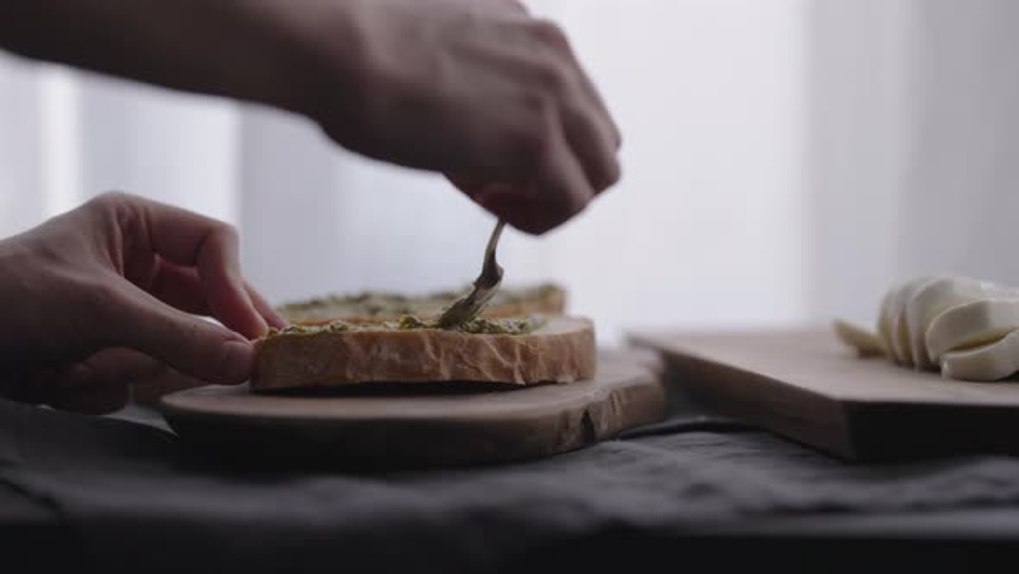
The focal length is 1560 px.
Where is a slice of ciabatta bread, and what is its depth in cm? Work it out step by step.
Pixel: (427, 353)
Opposite edges: (258, 360), (593, 346)
Apparent size = sqrt((593 - 258)^2 + (360 - 346)^2) = 335 px
Actual size: about 13.9 cm
Distance from the camera = focal length * actual size / apparent size = 1560 * 13.9 / 335 = 64.7 cm
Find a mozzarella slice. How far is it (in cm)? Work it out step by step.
Pixel: (933, 308)
Opposite edges: (909, 344), (962, 277)
Apparent size = sqrt((962 - 909)^2 + (344 - 277)^2) = 85 px
Actual size: about 4.0 cm
Distance from the camera = focal length * actual size / apparent size = 1560 * 4.0 / 85 = 73.4 cm
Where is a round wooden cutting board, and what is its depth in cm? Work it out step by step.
Pixel: (417, 419)
Opposite edges: (175, 429), (662, 408)
Apparent size = sqrt((662 - 175)^2 + (429 - 408)^2) = 487 px
Actual size: about 18.6 cm
Distance from the camera = focal length * actual size / apparent size = 1560 * 18.6 / 487 = 59.6 cm
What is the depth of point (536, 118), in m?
0.567
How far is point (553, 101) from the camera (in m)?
0.572
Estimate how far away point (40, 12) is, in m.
0.516
